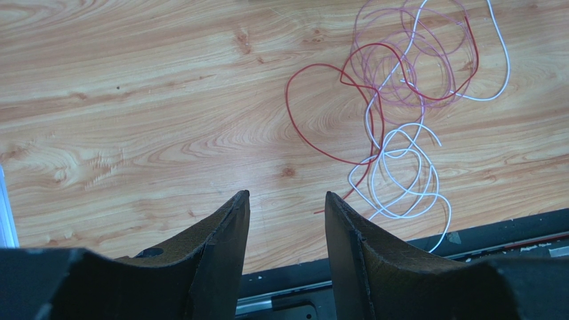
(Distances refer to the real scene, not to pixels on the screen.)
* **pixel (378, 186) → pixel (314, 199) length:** 81 millimetres.
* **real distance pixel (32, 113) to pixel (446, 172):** 523 millimetres.
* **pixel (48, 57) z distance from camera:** 350 millimetres.
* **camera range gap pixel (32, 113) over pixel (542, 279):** 320 millimetres.
